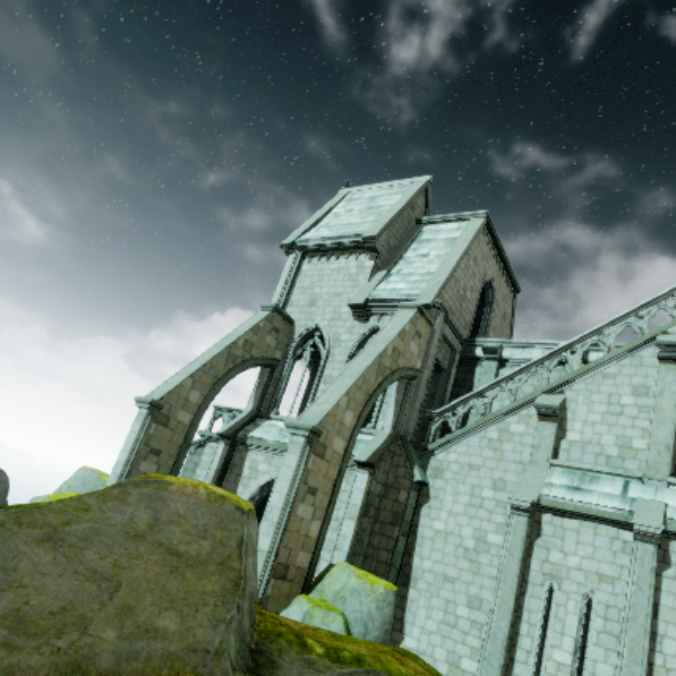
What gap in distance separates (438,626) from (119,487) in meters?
12.6

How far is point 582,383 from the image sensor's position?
15.8 metres

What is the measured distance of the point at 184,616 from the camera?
484 centimetres

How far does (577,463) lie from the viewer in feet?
46.8

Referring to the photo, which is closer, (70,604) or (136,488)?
(70,604)

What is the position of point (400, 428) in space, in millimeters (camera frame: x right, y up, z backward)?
(2246, -3258, -17548)

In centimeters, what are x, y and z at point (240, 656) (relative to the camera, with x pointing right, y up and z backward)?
(-103, -341, -517)

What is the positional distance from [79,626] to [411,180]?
25.1 m

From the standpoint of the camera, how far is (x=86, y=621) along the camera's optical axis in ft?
14.8

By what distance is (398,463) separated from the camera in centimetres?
1706

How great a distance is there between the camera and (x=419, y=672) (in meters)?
6.54

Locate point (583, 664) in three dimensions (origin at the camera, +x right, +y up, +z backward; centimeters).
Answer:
(648, -860, -1217)

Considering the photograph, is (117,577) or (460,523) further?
(460,523)

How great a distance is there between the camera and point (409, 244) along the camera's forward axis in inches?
938

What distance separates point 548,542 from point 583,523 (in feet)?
3.50

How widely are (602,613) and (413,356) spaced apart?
31.7ft

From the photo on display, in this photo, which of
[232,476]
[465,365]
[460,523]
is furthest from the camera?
[465,365]

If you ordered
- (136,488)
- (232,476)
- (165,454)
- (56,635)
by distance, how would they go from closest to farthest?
(56,635) → (136,488) → (165,454) → (232,476)

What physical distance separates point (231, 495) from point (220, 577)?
1.37 meters

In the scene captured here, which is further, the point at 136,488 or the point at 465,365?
the point at 465,365

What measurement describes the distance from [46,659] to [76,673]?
0.28 m

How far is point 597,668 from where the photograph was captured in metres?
11.2

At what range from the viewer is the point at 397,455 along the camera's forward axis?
1725 centimetres
